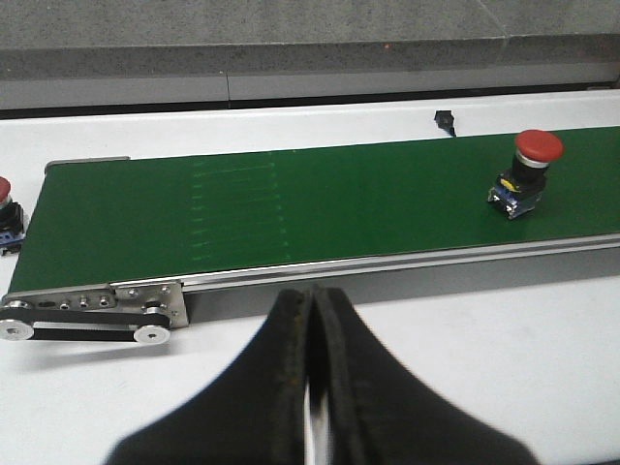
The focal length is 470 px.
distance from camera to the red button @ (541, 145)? 38.9 centimetres.
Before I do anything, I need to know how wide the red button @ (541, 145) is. Around 3.7 centimetres across.
